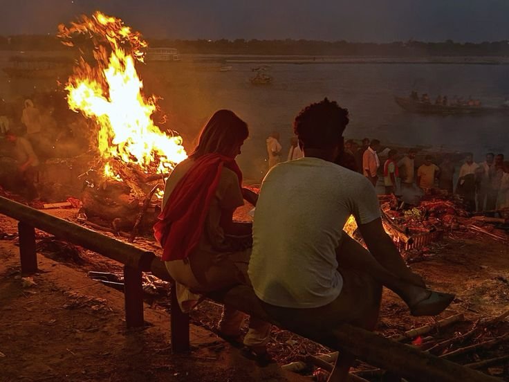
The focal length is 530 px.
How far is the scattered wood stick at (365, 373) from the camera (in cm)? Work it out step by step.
Opposite edges: (352, 373), (384, 371)
Actual span ~ 27.6 cm
Apparent span = sqrt((384 - 352)**2 + (373 - 371)**2) = 32 px
Distance from the camera = focal length * actual span / apparent span = 530 * 27.6 / 32 = 457.1 cm
